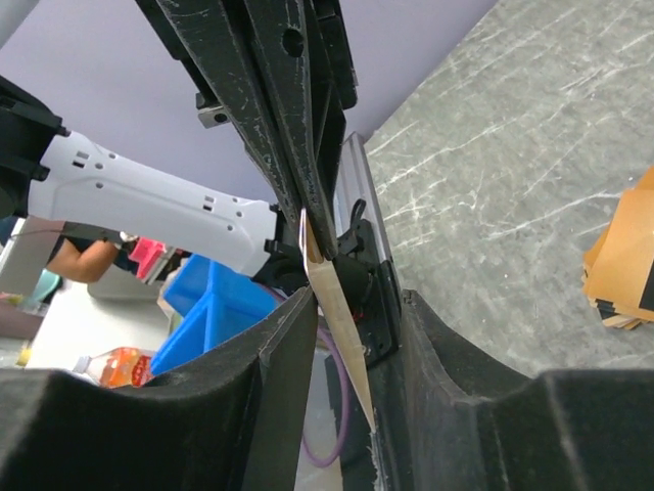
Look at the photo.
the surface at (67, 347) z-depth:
2.544 meters.
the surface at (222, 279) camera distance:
0.658 meters.
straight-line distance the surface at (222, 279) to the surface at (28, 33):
0.393 meters.
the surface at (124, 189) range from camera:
0.387 meters.
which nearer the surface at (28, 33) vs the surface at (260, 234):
The surface at (260, 234).
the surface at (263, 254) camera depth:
0.432 meters.
